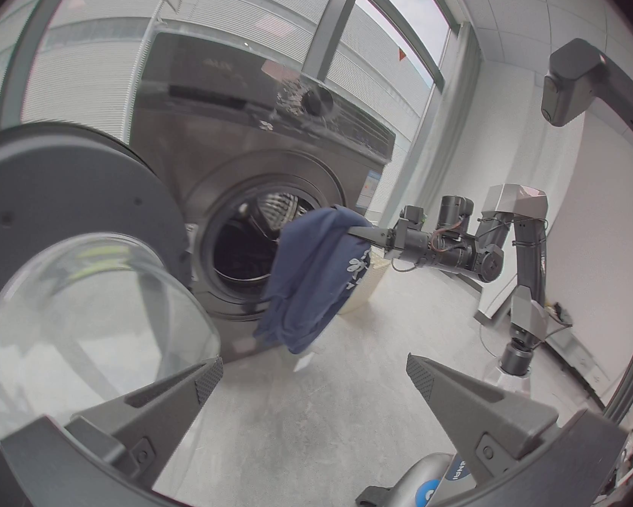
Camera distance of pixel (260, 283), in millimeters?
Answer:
about 574mm
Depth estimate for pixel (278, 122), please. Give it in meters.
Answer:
about 0.302m
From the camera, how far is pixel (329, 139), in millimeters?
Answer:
about 377mm
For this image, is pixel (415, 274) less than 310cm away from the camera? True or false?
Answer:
true
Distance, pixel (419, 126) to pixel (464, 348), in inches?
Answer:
about 86.2in
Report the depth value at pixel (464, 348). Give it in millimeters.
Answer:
about 1073mm
